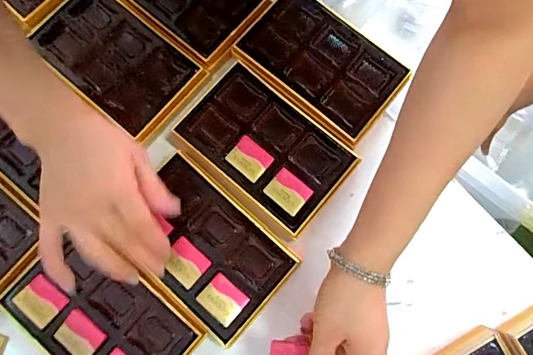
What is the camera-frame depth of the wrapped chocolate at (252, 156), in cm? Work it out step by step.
Opposite edges: (233, 147), (264, 173)
Physical size parallel to the image plane ≈ 3.9 cm
Apparent size = √((264 - 233)² + (173 - 147)²) = 40 px
Focal length ≈ 420 px
Distance = focal length × physical size / apparent size = 420 × 3.9 / 40 = 41.0 cm
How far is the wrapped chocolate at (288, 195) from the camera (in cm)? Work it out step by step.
Opposite edges: (272, 178), (303, 205)
Physical size parallel to the image plane ≈ 4.0 cm
Apparent size = √((303 - 272)² + (205 - 178)²) = 41 px
Distance = focal length × physical size / apparent size = 420 × 4.0 / 41 = 41.0 cm
